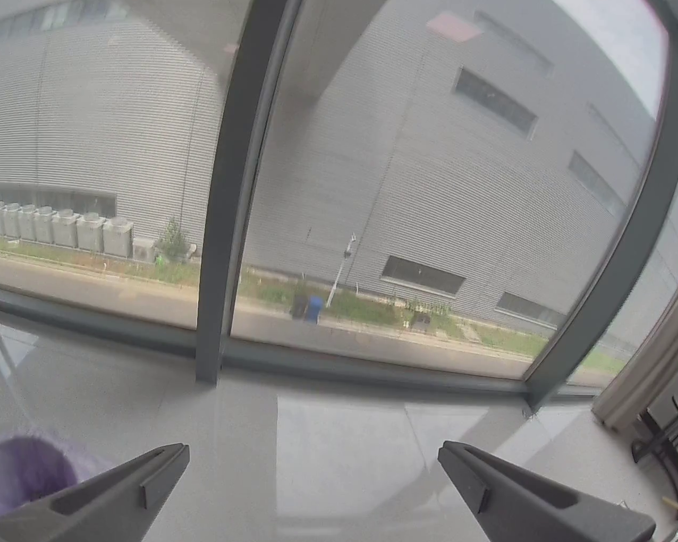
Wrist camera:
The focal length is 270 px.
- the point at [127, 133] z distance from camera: 53.6 centimetres
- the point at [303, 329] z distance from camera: 85.6 centimetres
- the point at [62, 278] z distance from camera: 64.5 centimetres
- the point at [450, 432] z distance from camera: 82.6 centimetres
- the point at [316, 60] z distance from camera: 55.3 centimetres
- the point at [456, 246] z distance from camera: 80.8 centimetres
